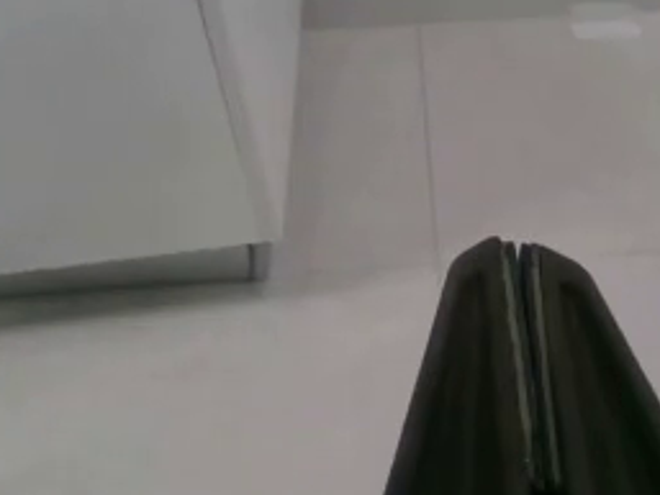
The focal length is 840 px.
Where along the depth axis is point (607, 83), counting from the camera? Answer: 1.075 m
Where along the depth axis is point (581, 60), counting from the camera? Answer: 1.115 m
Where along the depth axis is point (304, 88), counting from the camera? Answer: 1.154 m
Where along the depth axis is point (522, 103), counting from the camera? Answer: 1.071 m
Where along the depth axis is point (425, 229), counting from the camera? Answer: 0.948 m
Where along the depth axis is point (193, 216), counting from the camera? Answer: 0.800 m
